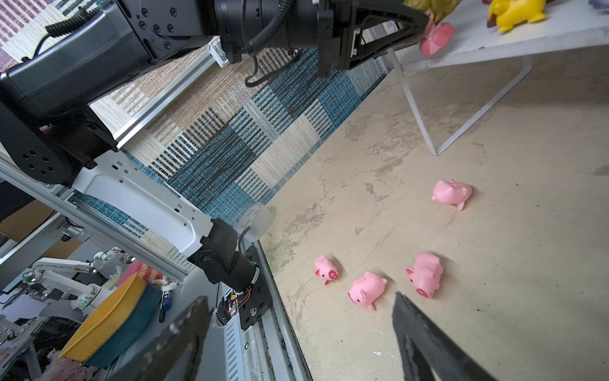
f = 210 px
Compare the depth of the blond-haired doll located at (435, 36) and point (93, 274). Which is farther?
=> point (93, 274)
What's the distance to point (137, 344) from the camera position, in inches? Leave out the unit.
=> 24.2
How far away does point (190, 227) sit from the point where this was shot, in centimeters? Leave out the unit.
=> 37.1
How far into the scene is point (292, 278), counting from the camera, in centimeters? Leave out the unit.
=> 40.1
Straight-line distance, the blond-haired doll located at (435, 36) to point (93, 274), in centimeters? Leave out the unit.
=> 145.7
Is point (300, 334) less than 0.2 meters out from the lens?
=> no
